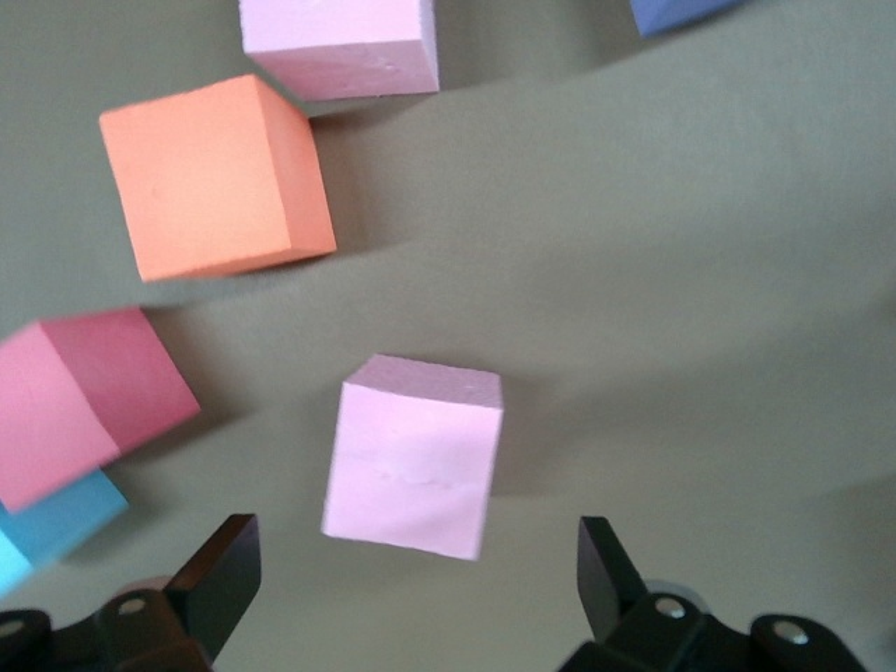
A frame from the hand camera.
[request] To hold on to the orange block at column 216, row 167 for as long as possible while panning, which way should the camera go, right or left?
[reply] Left
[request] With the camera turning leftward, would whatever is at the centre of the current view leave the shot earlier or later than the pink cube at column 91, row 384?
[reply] Earlier
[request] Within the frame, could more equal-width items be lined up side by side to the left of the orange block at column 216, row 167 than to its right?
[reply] No
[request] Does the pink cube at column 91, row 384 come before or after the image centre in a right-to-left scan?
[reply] After
